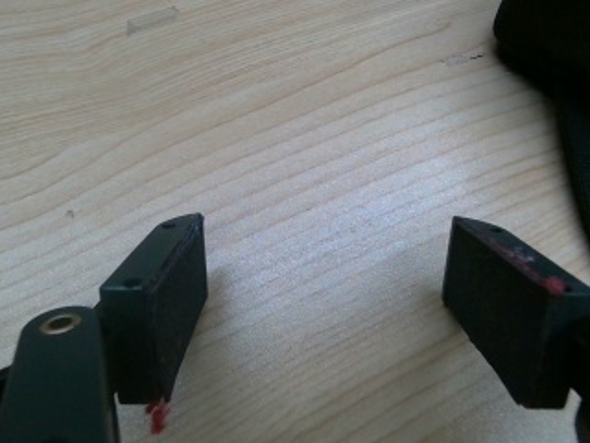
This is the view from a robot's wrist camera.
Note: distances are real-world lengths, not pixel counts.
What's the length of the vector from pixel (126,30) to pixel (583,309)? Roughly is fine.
~176 mm
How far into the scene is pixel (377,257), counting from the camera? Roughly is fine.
~114 mm
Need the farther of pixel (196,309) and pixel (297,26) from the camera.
Pixel (297,26)
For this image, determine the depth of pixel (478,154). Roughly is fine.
~133 mm
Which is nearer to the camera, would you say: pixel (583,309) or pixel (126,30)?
Pixel (583,309)
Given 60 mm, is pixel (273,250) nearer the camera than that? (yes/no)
No
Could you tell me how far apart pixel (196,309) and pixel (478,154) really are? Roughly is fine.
~103 mm
